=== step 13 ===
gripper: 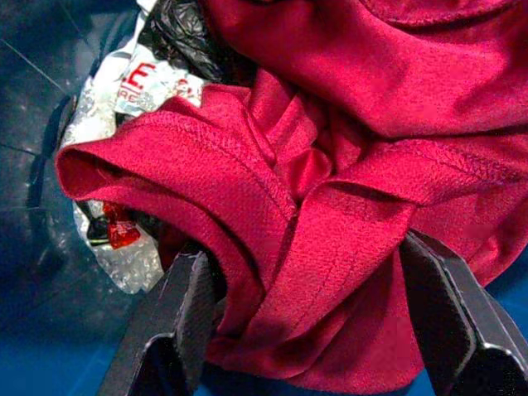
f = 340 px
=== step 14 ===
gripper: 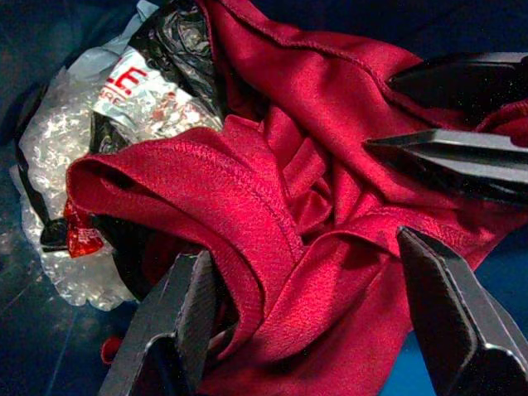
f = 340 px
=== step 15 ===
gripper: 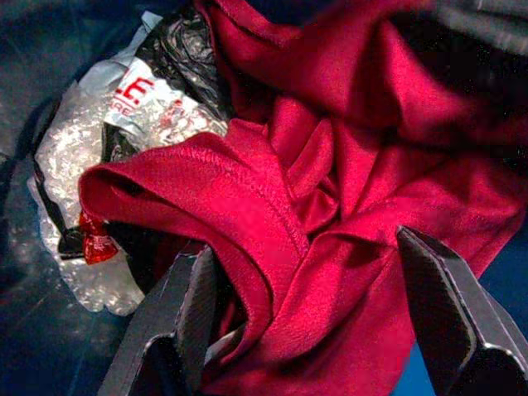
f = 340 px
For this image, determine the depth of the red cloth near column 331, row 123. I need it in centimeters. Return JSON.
{"estimate_cm": 15.7}
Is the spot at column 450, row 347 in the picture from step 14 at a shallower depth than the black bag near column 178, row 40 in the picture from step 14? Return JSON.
{"estimate": true}
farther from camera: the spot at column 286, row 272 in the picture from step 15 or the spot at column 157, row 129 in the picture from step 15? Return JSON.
{"estimate": "spot at column 157, row 129 in the picture from step 15"}
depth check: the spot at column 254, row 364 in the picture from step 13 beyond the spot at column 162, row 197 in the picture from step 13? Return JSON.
{"estimate": true}
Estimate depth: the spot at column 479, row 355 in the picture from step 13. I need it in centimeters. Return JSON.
{"estimate_cm": 6.6}
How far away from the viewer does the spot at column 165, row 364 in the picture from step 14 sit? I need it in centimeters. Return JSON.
{"estimate_cm": 7.2}
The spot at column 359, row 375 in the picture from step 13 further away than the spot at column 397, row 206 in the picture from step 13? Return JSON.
{"estimate": true}
